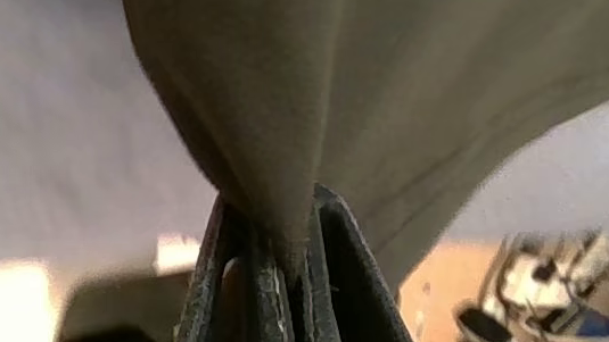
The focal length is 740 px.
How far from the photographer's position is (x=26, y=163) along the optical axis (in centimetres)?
16.4

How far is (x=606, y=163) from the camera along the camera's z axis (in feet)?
1.039

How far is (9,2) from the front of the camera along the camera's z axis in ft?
0.456

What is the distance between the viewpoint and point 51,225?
183 millimetres

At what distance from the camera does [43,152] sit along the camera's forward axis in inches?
6.48

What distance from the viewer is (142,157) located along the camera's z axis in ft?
0.600

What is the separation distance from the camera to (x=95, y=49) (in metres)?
0.155
